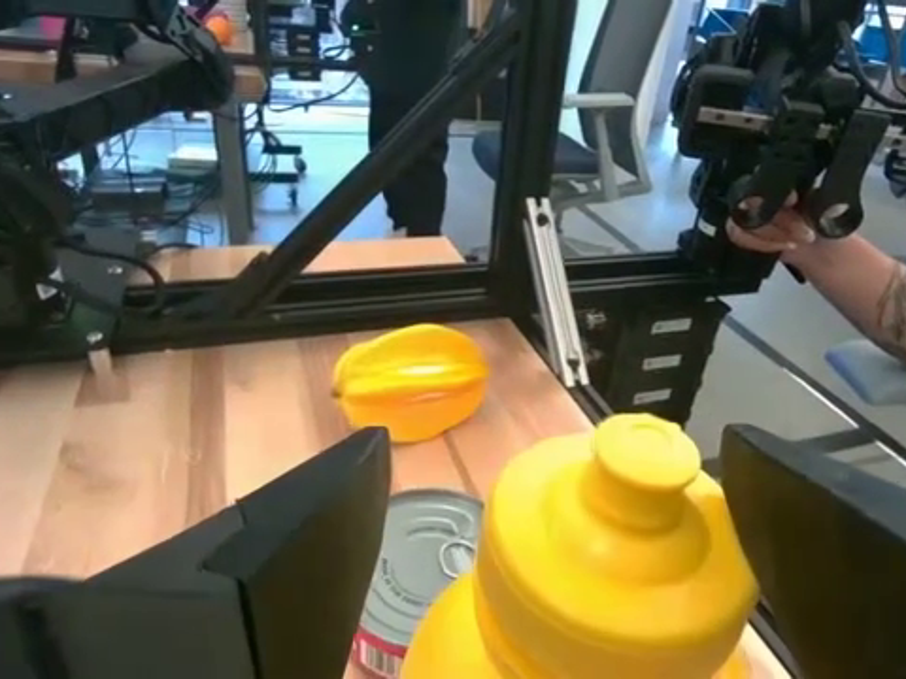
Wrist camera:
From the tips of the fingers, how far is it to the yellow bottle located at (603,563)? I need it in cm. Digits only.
2.2
